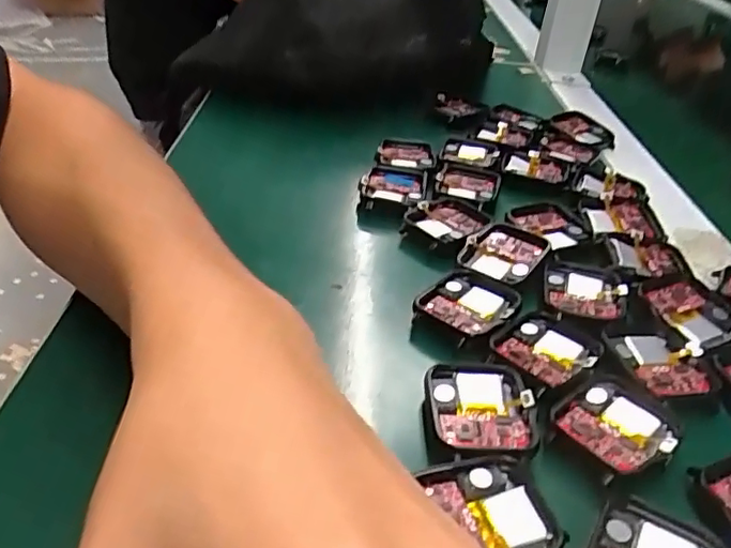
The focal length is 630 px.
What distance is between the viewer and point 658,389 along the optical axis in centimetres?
24.5

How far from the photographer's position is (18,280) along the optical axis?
151.1 centimetres

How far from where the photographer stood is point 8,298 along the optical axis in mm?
1481

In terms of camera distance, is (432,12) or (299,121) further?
(432,12)

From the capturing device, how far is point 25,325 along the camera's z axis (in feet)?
4.586

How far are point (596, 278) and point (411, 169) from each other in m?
0.139

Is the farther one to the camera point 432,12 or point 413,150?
point 432,12

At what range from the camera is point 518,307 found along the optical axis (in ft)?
0.905

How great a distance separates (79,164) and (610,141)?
360 mm

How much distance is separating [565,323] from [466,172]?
0.148 m

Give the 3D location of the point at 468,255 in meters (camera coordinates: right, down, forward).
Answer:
(0.051, -0.009, 0.316)

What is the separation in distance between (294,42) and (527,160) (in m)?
0.205

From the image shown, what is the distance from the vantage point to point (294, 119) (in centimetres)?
48.5

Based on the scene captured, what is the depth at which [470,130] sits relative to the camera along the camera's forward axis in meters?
0.454

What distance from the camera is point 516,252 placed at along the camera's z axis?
31.6 centimetres

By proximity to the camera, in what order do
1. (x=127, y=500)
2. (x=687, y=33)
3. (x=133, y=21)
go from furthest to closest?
(x=687, y=33) → (x=133, y=21) → (x=127, y=500)

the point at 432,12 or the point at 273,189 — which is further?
the point at 432,12

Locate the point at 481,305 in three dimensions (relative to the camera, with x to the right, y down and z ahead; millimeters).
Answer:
(51, 14, 281)

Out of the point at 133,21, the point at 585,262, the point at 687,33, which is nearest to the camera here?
the point at 585,262

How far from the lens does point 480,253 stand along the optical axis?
1.051ft

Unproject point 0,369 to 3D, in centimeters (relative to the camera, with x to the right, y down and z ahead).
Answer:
(-72.5, 19.0, 126.0)

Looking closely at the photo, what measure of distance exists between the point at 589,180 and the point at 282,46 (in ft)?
0.879

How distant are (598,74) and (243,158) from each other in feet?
1.374
